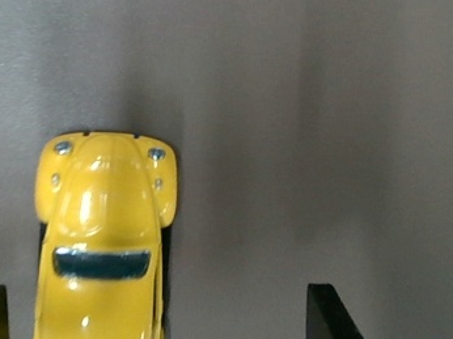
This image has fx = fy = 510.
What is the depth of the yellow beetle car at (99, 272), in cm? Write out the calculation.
Actual size ≈ 3.9 cm
Edge pixels: (39, 270), (162, 275)
Size in pixels = √((162 − 39)² + (275 − 270)²) = 123 px
Depth = focal length × actual size ÷ size in pixels = 510 × 3.9 ÷ 123 = 16.2 cm
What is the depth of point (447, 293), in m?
0.205
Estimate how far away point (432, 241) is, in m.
0.203
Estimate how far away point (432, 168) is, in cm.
20.2
